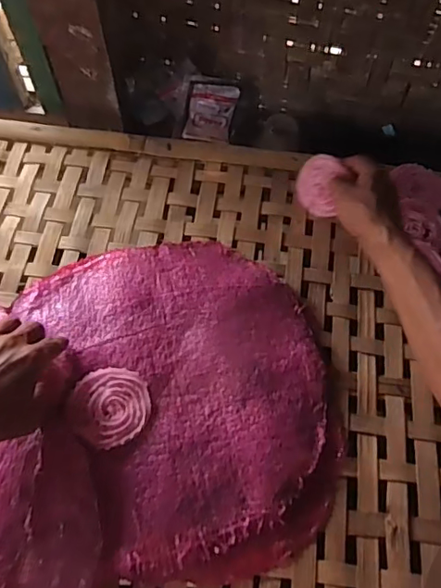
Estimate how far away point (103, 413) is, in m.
0.51
